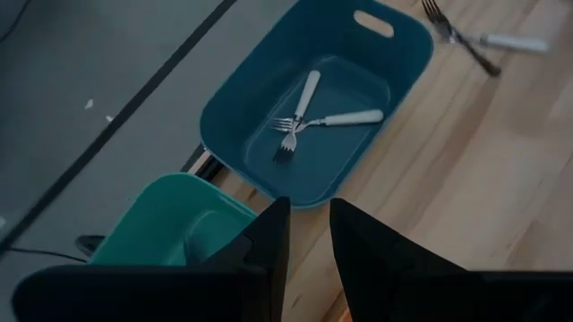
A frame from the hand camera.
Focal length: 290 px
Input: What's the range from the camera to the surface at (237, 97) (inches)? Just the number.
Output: 14.9
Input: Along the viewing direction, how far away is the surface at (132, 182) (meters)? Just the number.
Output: 1.390
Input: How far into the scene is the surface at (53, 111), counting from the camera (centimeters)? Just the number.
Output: 159.6
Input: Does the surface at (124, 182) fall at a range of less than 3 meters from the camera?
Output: yes
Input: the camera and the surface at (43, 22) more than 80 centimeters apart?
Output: yes
